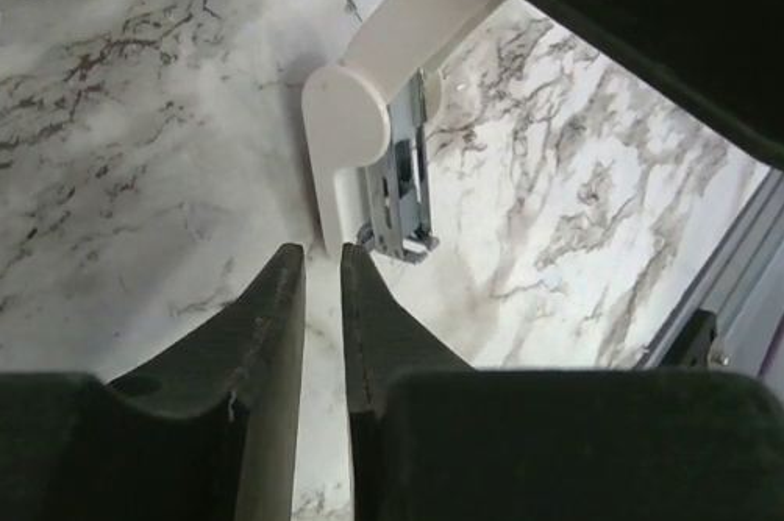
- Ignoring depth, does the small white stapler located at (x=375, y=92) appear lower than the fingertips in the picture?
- No.
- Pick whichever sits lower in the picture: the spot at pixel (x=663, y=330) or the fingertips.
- The spot at pixel (x=663, y=330).
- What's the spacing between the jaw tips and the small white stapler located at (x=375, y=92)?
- 39 millimeters.
